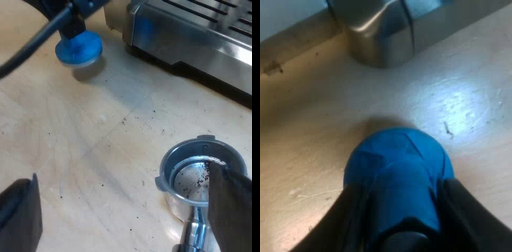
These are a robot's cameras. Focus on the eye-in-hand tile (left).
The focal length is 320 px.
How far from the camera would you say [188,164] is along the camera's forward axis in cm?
25.8

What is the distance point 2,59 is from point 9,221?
0.36 m

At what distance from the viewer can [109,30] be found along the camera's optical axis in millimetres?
416

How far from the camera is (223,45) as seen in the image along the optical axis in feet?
0.95

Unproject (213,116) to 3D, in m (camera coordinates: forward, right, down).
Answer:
(0.309, 0.083, -0.009)

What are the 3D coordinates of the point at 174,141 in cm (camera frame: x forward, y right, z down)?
(29.4, 4.5, 1.4)

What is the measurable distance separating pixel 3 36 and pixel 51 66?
0.337 ft

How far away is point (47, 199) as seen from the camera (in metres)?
0.27

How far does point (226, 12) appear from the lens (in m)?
0.32

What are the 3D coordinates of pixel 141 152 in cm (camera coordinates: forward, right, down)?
(29.0, 1.4, 2.4)

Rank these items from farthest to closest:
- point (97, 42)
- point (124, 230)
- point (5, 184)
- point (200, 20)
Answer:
point (97, 42)
point (200, 20)
point (5, 184)
point (124, 230)

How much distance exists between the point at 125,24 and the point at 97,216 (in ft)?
0.70

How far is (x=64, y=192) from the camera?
271 mm

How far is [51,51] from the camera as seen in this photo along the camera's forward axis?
40.0 cm

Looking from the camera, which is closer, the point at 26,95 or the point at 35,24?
the point at 26,95

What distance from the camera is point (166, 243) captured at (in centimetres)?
23.6

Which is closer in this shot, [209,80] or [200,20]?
[200,20]

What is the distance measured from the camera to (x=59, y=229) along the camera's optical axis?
250mm

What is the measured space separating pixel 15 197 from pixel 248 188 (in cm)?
6.5

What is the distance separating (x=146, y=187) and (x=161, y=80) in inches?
5.10

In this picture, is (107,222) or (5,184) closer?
(107,222)

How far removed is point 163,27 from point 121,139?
119 mm

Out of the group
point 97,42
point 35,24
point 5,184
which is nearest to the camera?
point 5,184
